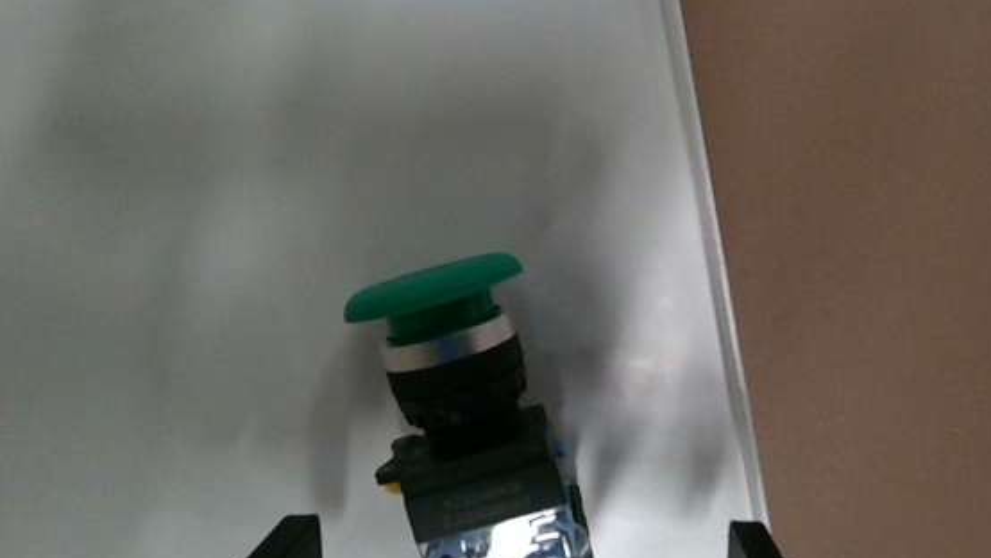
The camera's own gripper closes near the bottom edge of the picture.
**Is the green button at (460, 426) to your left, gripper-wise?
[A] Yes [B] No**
A

